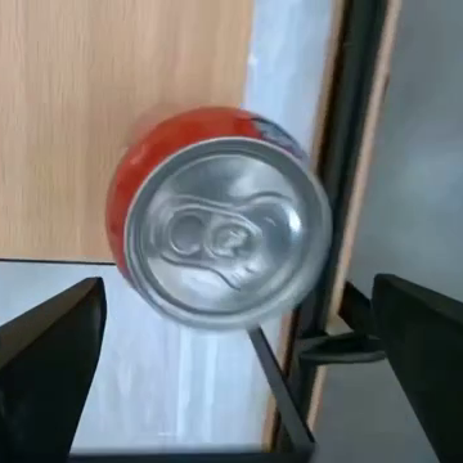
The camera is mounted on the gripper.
* **the tall can at column 217, row 211 width (real) (mm):** 57
* **the tall can at column 217, row 211 camera depth (mm):** 112
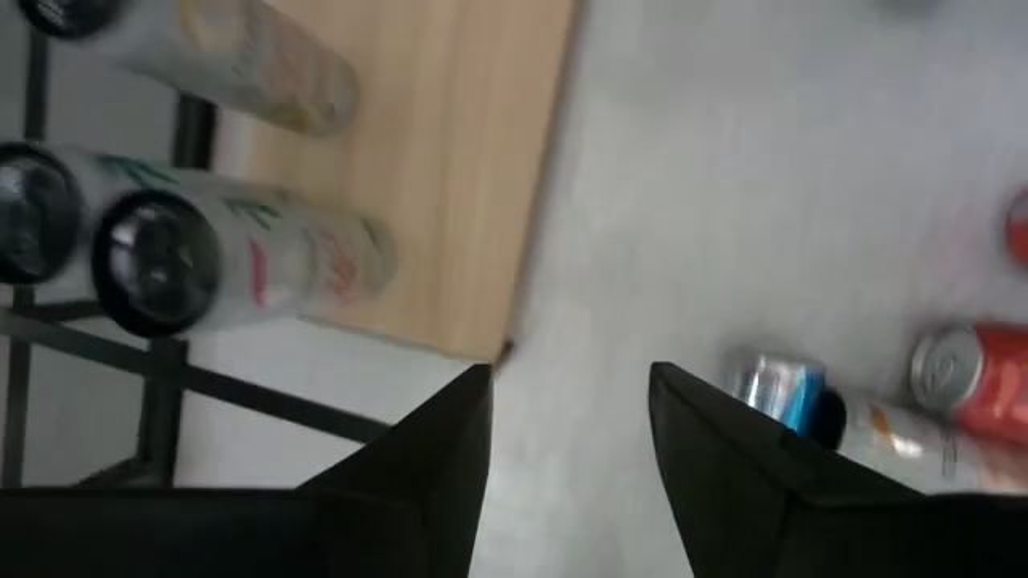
* **the blue-and-silver can at column 776, row 379 camera depth (mm):** 309
